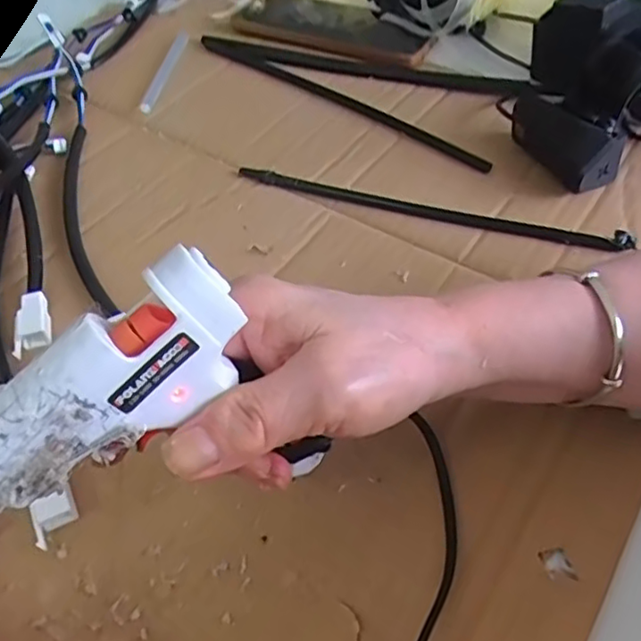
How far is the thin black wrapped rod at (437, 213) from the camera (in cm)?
38.8
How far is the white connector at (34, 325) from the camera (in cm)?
34.2
